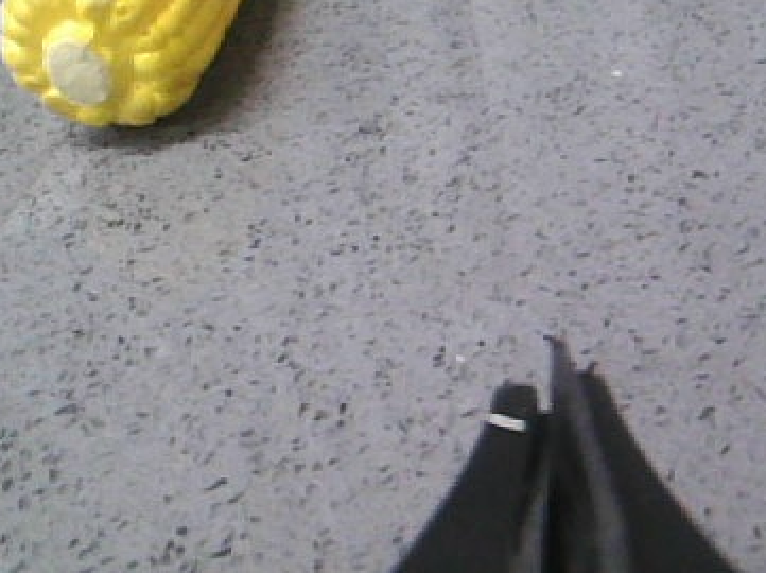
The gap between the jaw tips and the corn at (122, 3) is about 18.7 cm.
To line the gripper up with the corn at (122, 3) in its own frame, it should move 10.4 cm left and 2.1 cm up.
